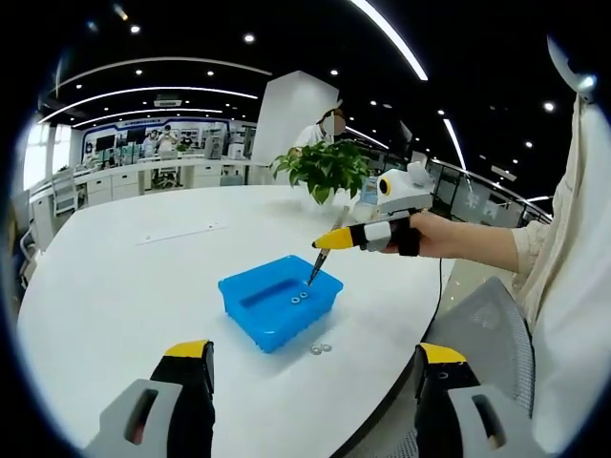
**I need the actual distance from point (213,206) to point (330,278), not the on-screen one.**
about 60.0 centimeters

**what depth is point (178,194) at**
about 78.8 centimeters

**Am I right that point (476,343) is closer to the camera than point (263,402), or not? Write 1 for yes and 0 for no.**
0

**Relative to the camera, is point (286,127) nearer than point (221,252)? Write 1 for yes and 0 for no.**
0

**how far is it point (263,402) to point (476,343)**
about 30.0 centimeters

